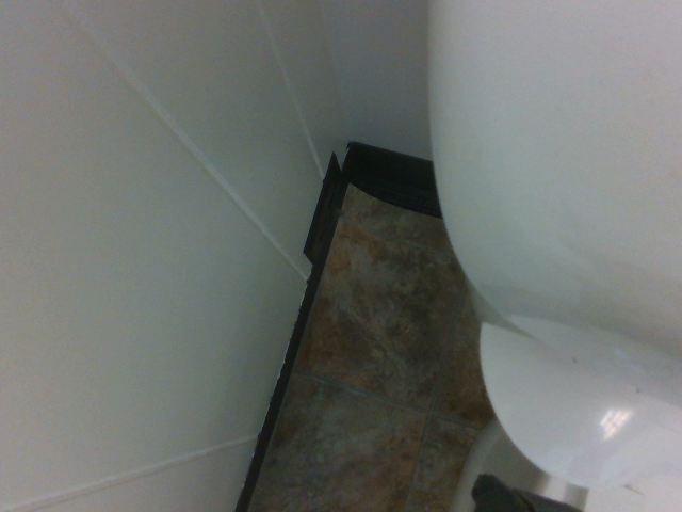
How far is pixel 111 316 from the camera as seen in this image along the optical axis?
32.1 centimetres

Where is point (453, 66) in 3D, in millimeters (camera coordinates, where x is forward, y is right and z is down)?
(141, 24, -40)

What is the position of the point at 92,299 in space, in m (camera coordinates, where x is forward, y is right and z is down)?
(0.300, -0.115, 0.023)

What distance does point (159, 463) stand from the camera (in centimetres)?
44.1

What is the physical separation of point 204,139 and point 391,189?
509 mm

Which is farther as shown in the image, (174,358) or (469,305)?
(469,305)

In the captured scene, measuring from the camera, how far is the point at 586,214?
0.416 ft

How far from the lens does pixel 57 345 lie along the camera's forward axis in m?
0.28

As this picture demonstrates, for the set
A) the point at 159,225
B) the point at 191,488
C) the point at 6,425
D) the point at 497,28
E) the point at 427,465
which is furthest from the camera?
the point at 427,465

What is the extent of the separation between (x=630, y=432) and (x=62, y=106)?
8.60 inches

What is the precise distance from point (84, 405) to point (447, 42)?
10.25 inches

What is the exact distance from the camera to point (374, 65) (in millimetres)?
604

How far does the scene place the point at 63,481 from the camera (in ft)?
1.04

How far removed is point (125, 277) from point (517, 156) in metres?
0.24

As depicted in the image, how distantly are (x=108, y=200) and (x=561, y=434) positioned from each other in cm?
21.9

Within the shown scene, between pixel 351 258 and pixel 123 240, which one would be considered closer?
pixel 123 240

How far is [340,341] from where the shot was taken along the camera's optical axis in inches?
33.40

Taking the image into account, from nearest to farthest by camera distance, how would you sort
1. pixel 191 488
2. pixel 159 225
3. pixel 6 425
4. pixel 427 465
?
pixel 6 425 < pixel 159 225 < pixel 191 488 < pixel 427 465

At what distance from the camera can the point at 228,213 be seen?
44.7 cm

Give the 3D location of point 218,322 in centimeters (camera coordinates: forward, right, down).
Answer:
(48.7, -9.3, 5.5)

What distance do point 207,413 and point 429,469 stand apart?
391 millimetres

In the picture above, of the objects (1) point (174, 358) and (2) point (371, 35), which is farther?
(2) point (371, 35)

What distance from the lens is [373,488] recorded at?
0.81 m
